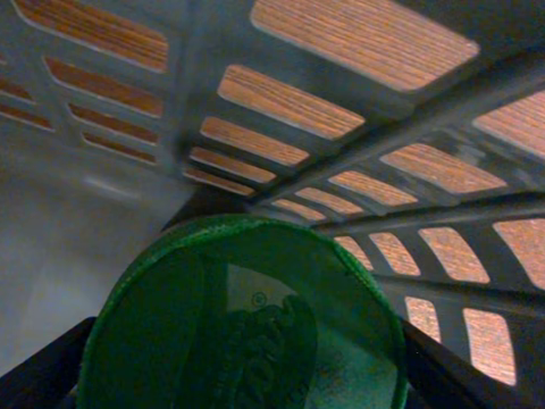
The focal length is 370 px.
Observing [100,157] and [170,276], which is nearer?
[170,276]

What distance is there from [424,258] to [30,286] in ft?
0.444

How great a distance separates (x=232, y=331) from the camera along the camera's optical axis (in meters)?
0.073

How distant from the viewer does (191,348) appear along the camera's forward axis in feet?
0.234

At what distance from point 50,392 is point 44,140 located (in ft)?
0.306

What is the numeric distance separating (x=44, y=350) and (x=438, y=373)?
0.252 feet

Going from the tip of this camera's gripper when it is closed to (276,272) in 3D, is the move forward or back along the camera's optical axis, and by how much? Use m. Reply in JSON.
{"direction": "back", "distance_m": 0.018}

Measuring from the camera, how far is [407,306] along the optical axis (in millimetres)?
126

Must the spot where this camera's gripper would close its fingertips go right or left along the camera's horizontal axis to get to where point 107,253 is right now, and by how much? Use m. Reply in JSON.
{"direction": "left", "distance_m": 0.055}

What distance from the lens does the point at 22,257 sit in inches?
5.06

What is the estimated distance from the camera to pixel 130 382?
0.222 feet

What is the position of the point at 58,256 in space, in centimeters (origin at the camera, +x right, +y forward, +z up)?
(-8.0, 13.2, -1.9)

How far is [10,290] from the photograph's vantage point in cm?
12.7

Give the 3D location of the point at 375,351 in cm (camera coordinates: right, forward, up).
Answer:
(2.1, 7.8, -3.1)

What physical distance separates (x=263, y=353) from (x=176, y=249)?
0.090 feet

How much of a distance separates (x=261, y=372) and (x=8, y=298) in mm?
109

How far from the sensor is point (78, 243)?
0.134 m

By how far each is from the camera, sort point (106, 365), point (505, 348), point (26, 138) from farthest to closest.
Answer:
point (26, 138) > point (505, 348) > point (106, 365)

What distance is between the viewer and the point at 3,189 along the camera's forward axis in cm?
12.7

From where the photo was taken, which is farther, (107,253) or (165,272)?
(107,253)

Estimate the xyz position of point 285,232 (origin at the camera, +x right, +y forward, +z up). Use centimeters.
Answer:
(0.3, 7.8, -0.6)

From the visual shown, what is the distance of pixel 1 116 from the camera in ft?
0.389

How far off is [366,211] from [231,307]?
5.4 cm

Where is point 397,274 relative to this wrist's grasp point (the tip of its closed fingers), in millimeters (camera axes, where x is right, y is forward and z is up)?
(50, 30, 11)

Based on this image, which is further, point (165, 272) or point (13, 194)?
point (13, 194)

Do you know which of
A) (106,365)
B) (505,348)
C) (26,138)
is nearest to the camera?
(106,365)

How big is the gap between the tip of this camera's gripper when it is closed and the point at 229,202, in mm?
66
